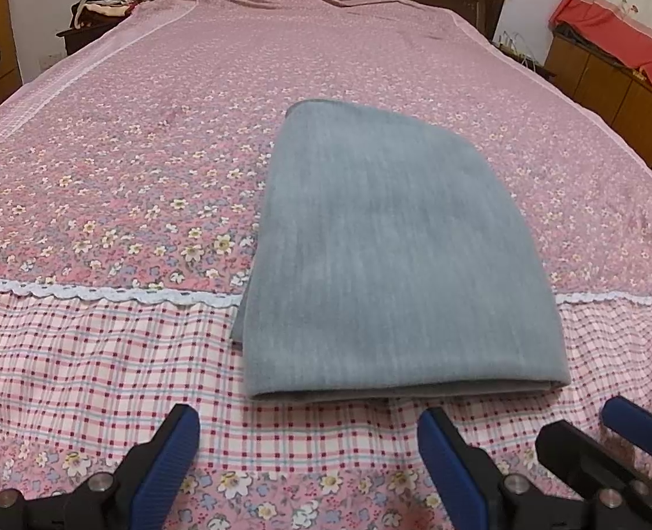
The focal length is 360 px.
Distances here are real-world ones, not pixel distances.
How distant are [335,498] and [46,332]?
0.181m

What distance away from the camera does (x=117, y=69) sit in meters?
0.453

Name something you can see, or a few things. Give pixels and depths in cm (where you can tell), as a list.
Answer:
- pink floral bedspread [88, 181]: 24.2 cm
- grey-blue pants [396, 257]: 17.7 cm
- nightstand [86, 37]

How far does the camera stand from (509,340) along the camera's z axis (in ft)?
0.519

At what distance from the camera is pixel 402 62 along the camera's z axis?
0.592m

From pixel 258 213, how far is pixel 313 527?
0.634ft

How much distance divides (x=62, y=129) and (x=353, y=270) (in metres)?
0.355

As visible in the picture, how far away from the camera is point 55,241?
7.85 inches

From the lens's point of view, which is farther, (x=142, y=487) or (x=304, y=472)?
(x=304, y=472)

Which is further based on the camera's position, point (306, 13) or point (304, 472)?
point (306, 13)

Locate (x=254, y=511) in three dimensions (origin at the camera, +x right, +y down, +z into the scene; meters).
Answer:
(-0.029, 0.103, 0.123)

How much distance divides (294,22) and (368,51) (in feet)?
1.155

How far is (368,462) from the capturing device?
14.5cm

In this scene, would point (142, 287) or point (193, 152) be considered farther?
point (193, 152)

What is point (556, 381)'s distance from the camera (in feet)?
0.531

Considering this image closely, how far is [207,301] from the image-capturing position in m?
0.190

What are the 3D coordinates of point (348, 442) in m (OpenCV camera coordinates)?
(0.011, 0.081, 0.150)

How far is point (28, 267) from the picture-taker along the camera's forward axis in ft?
0.598
